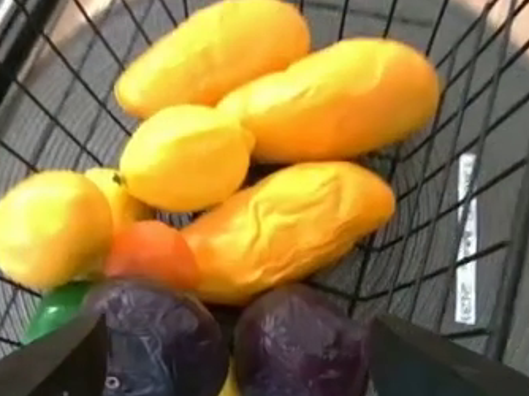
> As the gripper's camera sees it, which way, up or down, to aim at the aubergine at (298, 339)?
In the camera picture, the jaws need to travel toward the aubergine at (298, 339) by going down.
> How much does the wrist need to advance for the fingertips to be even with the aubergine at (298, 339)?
Ignoring sideways offset, the aubergine at (298, 339) is ahead of the fingertips along the gripper's axis by 0.091 m.
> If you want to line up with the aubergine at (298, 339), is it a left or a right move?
With the gripper as reference, the aubergine at (298, 339) sits to the right.
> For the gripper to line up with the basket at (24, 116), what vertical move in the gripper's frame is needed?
The up/down offset of the basket from the tool axis, in the tool frame, is 0.021 m up.
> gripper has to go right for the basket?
No.
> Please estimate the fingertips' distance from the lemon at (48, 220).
The Euclidean distance from the gripper fingertips to the lemon at (48, 220) is 0.132 m.
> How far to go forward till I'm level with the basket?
Along where the gripper points, the separation between its tips and the basket is 0.257 m.
